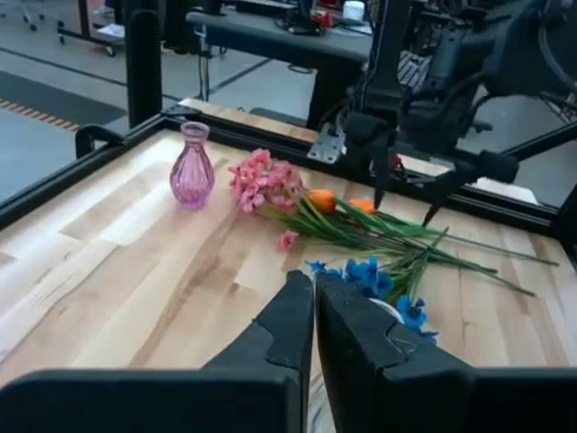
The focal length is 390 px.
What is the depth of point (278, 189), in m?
0.52
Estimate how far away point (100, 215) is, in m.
0.50
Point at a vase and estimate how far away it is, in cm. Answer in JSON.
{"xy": [191, 179], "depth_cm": 52.4}
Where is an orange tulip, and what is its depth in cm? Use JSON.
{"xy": [321, 196], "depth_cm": 54.8}
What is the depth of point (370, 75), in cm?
59.7
